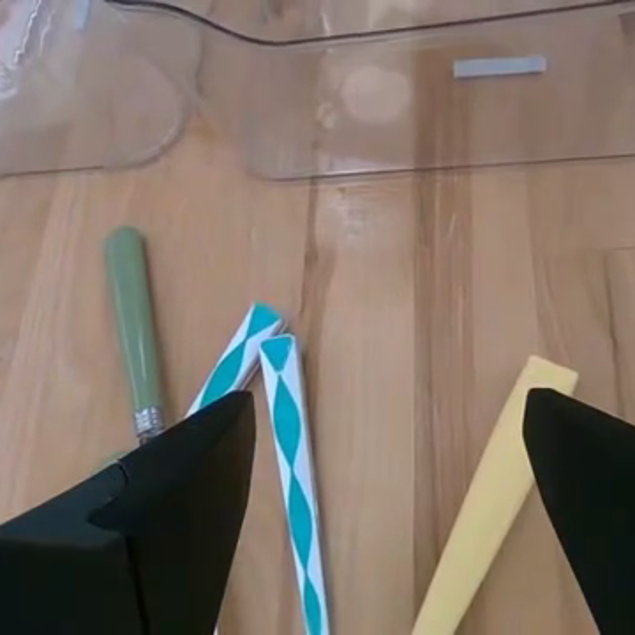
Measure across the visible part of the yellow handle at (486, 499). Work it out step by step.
Physical size: about 1.8 cm
Edges: (468, 491), (518, 513)
Size in the image = sqrt((518 - 468)^2 + (513 - 491)^2) = 55 px
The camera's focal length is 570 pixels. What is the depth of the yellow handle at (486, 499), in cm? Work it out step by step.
Distance = focal length * physical size / size in the image = 570 * 1.8 / 55 = 18.7 cm
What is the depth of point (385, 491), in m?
0.205
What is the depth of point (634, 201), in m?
0.228
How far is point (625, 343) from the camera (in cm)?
20.7
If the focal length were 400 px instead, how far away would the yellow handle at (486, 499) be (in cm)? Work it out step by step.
Distance = focal length * physical size / size in the image = 400 * 1.8 / 55 = 13.1 cm
